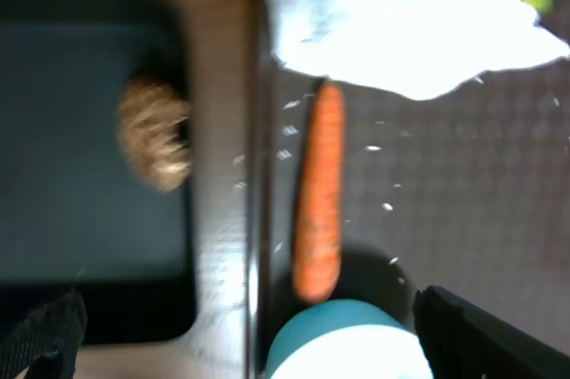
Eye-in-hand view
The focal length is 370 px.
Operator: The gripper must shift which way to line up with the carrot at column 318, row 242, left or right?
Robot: Right
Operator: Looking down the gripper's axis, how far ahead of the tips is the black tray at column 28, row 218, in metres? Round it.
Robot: 0.12 m
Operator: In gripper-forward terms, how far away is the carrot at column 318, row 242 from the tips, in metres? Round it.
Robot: 0.11 m
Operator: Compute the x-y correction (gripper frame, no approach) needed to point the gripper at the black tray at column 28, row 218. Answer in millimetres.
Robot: 136 mm left, 47 mm down
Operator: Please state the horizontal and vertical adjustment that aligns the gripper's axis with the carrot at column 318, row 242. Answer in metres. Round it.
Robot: 0.04 m right, 0.06 m down
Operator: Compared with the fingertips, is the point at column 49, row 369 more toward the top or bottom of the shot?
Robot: Bottom
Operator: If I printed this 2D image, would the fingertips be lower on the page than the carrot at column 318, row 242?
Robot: Yes
